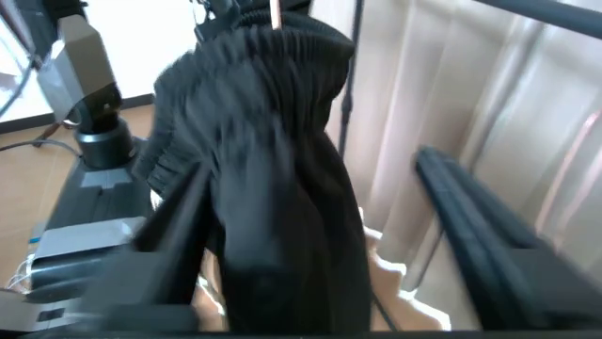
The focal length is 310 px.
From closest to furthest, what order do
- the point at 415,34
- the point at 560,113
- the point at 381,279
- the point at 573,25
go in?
the point at 573,25 < the point at 560,113 < the point at 415,34 < the point at 381,279

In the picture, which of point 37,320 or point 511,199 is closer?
point 37,320

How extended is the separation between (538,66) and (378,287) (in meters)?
0.965

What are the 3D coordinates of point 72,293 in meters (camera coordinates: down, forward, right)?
(0.160, 0.390, -0.299)

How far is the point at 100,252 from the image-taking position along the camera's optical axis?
1.381 ft

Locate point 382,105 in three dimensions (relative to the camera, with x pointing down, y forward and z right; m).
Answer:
(-0.232, 1.084, 0.291)

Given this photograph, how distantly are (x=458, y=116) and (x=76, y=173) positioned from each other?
2.824ft

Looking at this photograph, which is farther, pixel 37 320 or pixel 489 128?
pixel 489 128

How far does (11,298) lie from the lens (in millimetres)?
356

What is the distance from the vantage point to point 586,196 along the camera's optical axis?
1.880ft

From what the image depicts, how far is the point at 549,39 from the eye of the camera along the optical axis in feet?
1.817

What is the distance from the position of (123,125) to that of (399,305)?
1139 millimetres

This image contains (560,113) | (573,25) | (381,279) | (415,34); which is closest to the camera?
(573,25)

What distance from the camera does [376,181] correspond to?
127.5 cm

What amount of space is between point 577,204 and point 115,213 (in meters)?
0.845

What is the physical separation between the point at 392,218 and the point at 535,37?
0.833 metres

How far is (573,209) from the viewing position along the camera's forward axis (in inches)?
23.71

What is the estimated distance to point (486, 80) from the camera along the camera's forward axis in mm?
692

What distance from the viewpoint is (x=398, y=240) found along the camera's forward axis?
127.5 cm

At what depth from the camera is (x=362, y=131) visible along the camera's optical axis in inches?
49.58

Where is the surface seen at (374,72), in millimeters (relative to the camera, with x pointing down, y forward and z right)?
(-343, 1063, 259)

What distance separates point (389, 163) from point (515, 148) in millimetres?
496

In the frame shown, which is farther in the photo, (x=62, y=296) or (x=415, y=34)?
(x=415, y=34)
